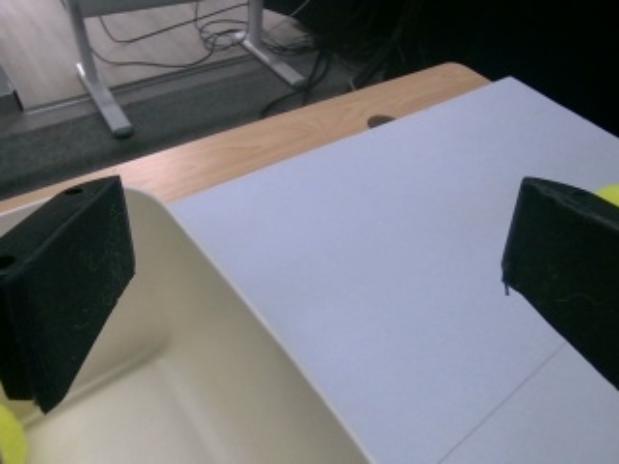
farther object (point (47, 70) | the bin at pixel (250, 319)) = point (47, 70)
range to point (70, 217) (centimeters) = 7.1
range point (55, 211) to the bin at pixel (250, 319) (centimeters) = 10.4
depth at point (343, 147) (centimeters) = 47.7
